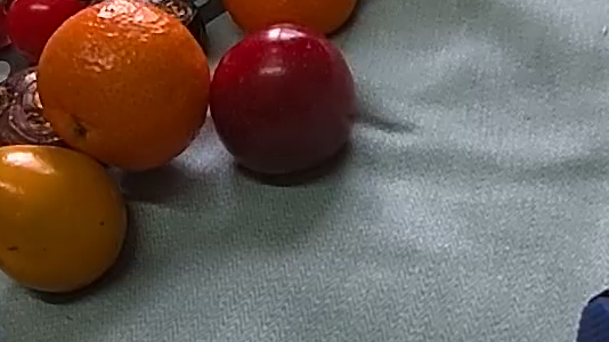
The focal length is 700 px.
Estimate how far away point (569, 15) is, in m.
0.202
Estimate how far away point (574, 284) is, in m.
0.144
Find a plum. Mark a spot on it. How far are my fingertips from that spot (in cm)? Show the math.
Where the fingertips would meet: pixel (296, 293), depth ≈ 12.9 cm
Plum: pixel (283, 99), depth ≈ 17.5 cm
Ahead = object depth − fingertip depth = 17.5 − 12.9 = 4.6 cm
Right of the fingertips ≈ -0.3 cm
Down from the fingertips ≈ -3.7 cm
Straight-line distance = √(ahead² + right² + down²) = √(4.6² + (-0.3)² + (-3.7)²) = 5.9 cm
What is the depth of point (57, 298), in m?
0.169
